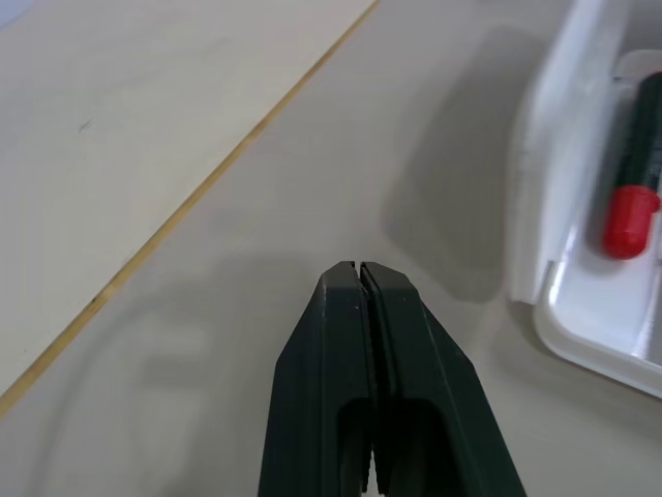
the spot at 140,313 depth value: 8 in.
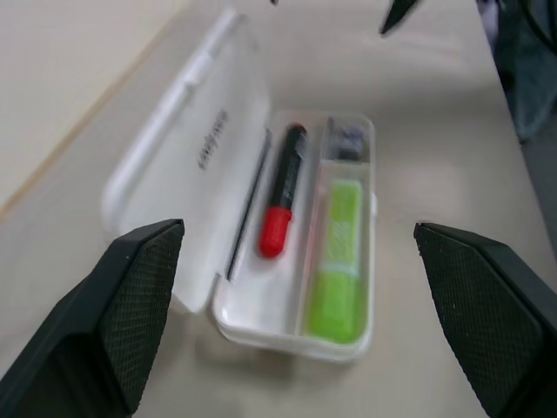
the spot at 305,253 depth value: 8 in.
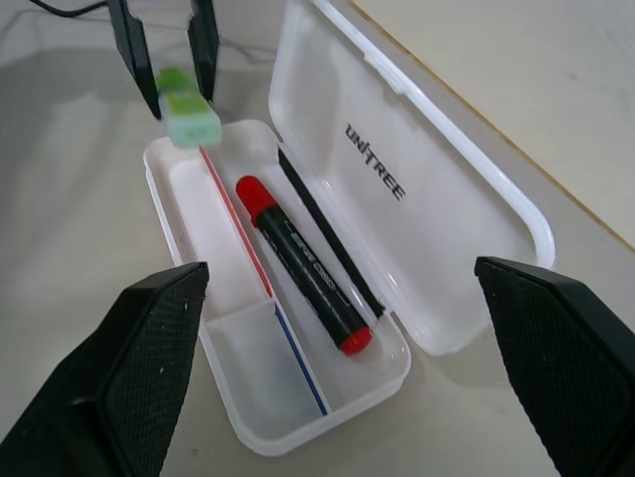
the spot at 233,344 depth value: 8 in.
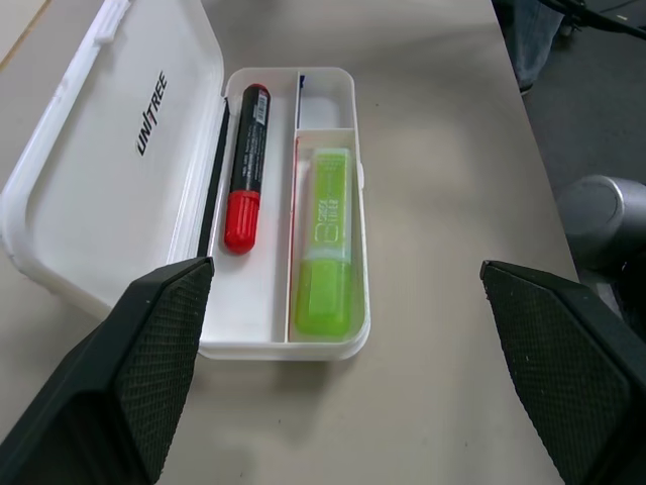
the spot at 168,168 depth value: 7 in.
